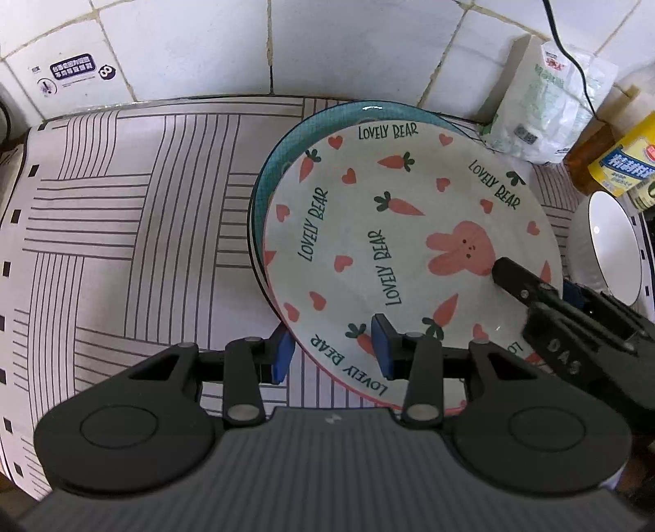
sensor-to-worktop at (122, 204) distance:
21.3 centimeters
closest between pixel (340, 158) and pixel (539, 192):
pixel (340, 158)
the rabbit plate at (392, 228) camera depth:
19.2 centimeters
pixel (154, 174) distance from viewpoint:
22.4 centimeters
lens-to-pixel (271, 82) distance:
25.4 centimeters
